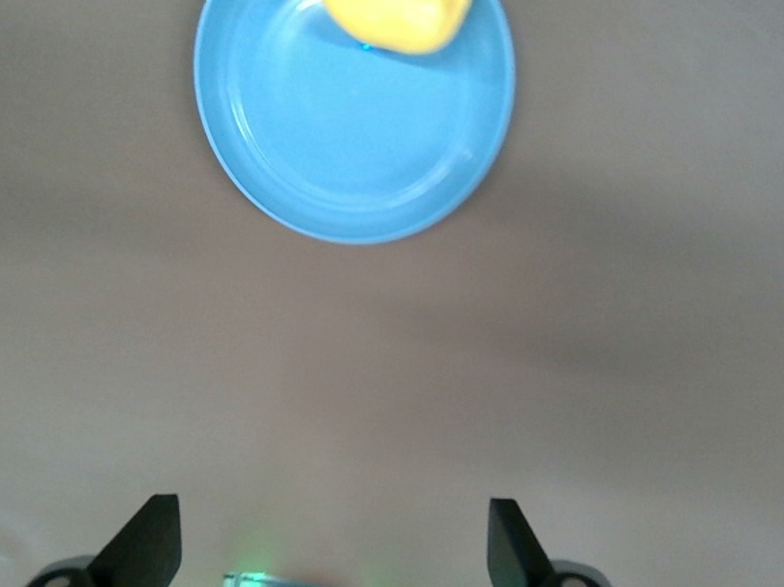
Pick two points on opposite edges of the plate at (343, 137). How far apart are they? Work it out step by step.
Physical span ≈ 20.0 cm
Opposite edges: (201, 116), (510, 116)
Span in the image = 510 - 201 = 309 px
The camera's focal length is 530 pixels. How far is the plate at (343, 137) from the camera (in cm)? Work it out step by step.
Depth = focal length · physical span / span in the image = 530 · 20.0 / 309 = 34.3 cm
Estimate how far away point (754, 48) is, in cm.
33.1
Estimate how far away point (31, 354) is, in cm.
45.6
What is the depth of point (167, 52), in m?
0.339
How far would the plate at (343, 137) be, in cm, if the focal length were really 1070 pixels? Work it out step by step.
Depth = focal length · physical span / span in the image = 1070 · 20.0 / 309 = 69.3 cm
